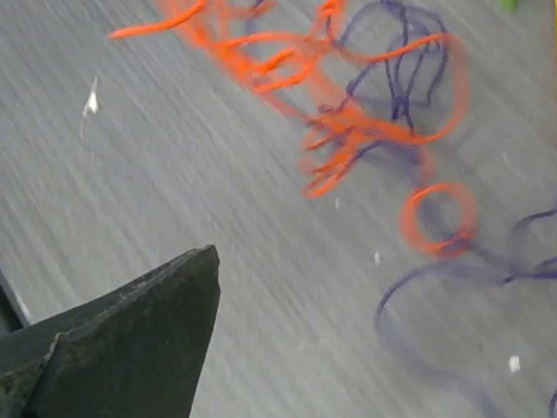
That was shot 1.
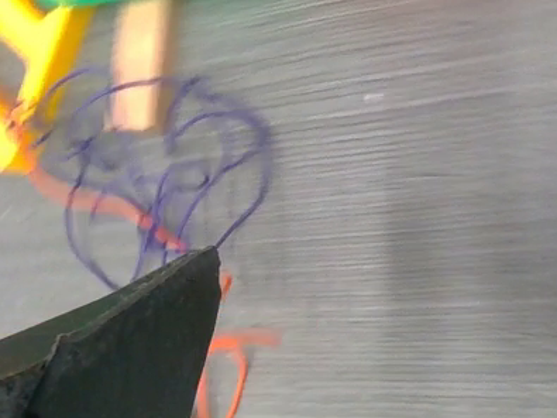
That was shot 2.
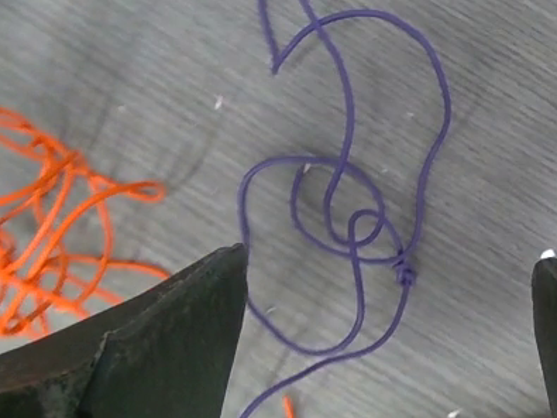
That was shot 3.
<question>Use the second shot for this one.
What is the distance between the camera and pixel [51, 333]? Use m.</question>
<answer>0.10 m</answer>
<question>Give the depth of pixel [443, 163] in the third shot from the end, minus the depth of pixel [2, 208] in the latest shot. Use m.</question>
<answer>0.06 m</answer>
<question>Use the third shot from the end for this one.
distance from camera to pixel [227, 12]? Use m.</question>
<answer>0.36 m</answer>
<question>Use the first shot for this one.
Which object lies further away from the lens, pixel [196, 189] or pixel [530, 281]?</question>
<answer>Pixel [196, 189]</answer>
